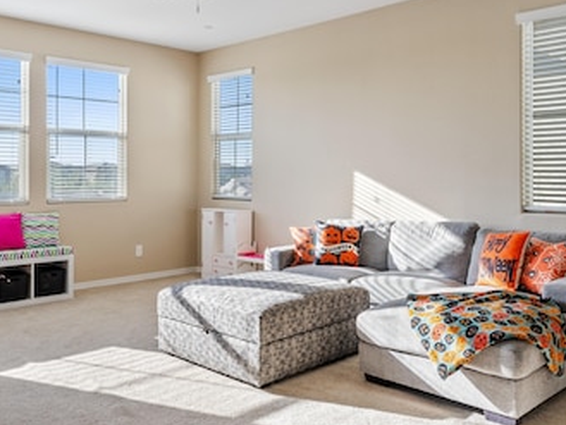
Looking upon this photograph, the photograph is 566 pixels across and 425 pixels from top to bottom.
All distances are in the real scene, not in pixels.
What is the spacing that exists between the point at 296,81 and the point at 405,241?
241 cm

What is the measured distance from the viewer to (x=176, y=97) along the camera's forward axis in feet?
24.8

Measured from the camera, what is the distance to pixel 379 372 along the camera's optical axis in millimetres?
3524

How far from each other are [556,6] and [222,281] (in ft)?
10.7

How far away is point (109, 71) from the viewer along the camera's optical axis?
6.93 metres

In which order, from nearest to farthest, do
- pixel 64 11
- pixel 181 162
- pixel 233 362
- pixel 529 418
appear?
pixel 529 418, pixel 233 362, pixel 64 11, pixel 181 162

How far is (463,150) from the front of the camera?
16.4 feet

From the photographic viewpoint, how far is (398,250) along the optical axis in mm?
5052

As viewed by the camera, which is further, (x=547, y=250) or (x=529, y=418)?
(x=547, y=250)

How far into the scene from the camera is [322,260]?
5261mm

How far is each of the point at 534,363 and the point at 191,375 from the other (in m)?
2.02

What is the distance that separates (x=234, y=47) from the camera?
7240mm

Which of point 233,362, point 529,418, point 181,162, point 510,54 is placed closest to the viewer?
point 529,418

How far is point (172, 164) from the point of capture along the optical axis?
298 inches

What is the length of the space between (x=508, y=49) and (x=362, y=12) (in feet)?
5.41

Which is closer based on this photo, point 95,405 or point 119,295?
point 95,405

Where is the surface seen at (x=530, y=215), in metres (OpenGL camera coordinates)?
(1.95, -0.03, -4.61)

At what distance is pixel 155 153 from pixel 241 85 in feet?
4.49

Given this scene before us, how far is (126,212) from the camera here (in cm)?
711

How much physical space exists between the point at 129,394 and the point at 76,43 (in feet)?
14.9

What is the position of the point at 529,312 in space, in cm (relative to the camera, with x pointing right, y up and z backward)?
(133, -54, -318)

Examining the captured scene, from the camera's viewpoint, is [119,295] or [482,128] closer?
[482,128]

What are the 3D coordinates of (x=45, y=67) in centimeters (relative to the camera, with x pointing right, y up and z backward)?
(-255, 156, -640)
